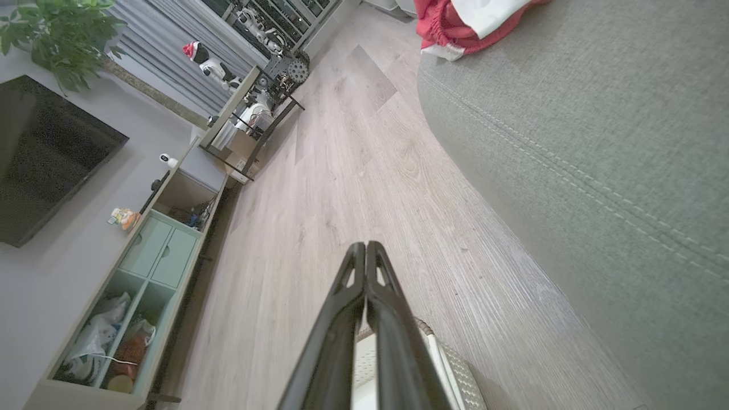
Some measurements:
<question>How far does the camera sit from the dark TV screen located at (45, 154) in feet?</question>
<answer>5.7 ft.</answer>
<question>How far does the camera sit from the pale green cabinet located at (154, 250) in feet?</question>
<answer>5.1 ft.</answer>
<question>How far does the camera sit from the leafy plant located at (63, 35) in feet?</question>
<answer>7.1 ft.</answer>
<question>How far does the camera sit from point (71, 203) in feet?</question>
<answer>5.6 ft.</answer>
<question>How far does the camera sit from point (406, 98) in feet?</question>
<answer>3.9 ft.</answer>
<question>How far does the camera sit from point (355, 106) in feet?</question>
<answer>5.1 ft.</answer>
